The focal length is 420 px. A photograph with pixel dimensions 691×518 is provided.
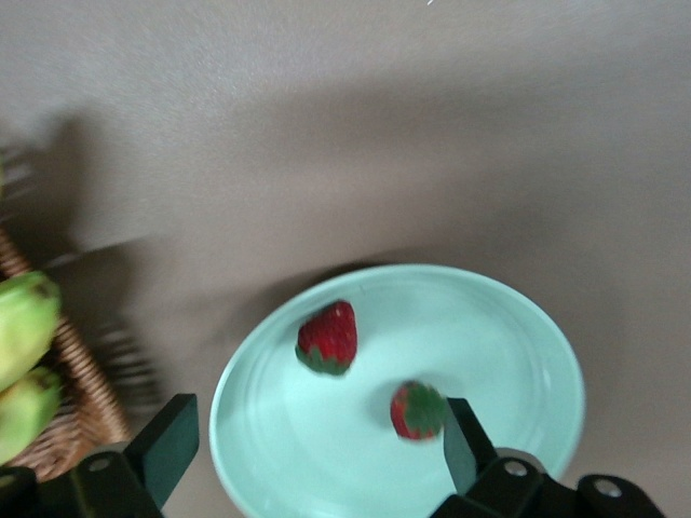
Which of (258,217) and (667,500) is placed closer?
(258,217)

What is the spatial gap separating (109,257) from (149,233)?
24 millimetres

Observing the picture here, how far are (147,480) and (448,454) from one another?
95mm

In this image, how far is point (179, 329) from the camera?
8.81 inches

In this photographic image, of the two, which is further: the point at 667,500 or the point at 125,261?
the point at 667,500

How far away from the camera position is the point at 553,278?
22.6cm

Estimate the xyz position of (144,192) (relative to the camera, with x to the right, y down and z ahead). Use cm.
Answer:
(-9.7, -3.4, 19.6)

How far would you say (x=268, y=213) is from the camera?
0.204m

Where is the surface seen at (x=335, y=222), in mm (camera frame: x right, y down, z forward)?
(-7, -20, 208)

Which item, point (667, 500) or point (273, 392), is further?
point (667, 500)

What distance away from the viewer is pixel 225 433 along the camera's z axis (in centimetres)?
22.6

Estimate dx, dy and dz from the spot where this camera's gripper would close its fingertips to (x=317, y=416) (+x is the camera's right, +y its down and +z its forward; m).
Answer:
(-0.008, 0.027, 0.081)

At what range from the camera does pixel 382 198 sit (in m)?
0.204

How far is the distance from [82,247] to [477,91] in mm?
202

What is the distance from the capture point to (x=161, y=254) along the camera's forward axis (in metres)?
0.208

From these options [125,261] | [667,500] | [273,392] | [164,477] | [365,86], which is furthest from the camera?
[667,500]

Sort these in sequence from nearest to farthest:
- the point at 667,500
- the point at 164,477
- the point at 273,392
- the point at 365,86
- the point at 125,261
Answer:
the point at 164,477 → the point at 365,86 → the point at 125,261 → the point at 273,392 → the point at 667,500

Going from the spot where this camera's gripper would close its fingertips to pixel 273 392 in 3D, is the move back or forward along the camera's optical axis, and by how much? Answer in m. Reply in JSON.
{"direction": "forward", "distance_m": 0.070}

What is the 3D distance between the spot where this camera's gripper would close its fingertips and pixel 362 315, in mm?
70

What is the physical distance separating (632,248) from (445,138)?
12.1 centimetres

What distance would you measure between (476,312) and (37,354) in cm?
20.1

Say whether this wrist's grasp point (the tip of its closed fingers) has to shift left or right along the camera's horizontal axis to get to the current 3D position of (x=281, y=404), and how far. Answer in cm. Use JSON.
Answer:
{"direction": "left", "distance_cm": 2.8}

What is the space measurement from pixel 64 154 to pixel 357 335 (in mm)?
165

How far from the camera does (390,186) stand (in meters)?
0.203

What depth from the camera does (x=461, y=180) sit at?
203 mm

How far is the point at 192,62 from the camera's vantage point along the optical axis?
178 millimetres

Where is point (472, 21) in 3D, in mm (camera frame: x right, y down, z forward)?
(53, -105, 179)
